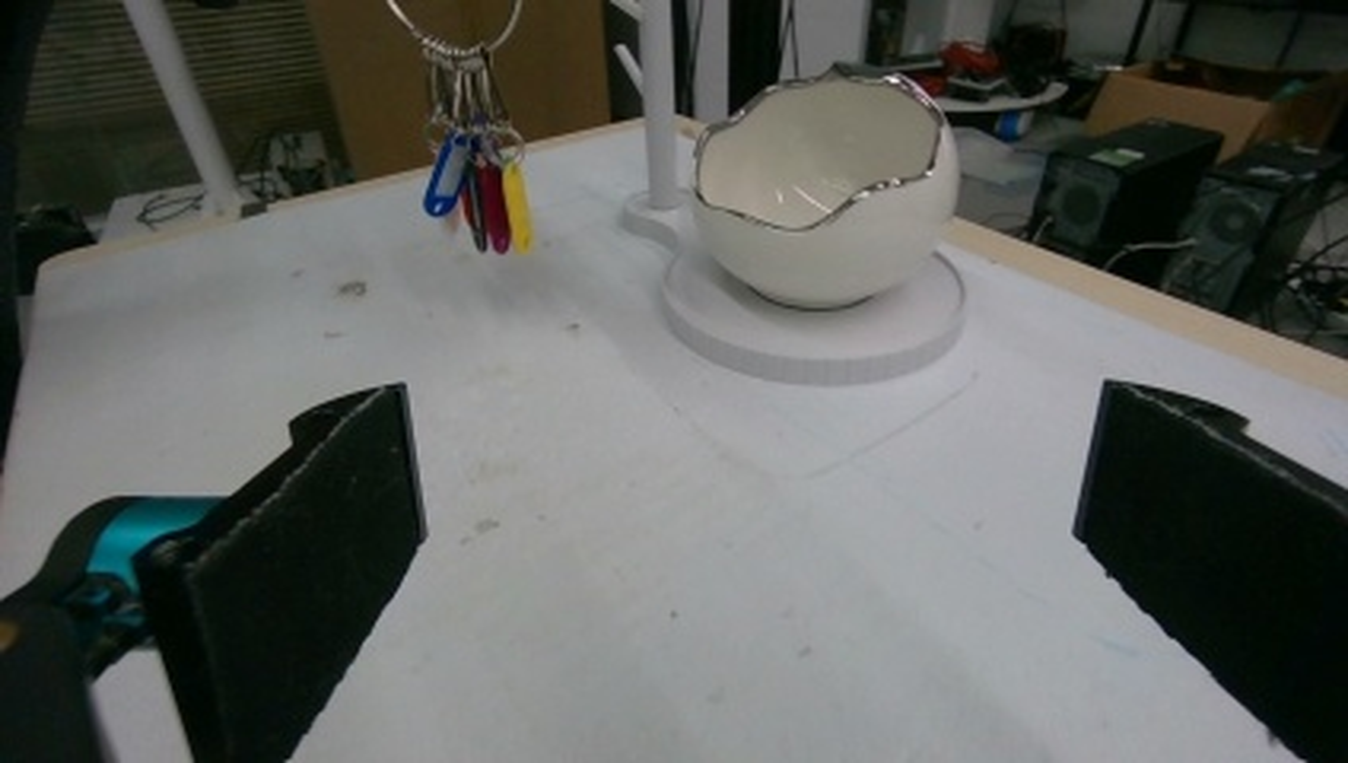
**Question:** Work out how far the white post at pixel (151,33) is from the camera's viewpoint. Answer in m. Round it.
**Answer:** 2.5 m

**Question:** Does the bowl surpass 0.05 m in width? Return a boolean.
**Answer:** true

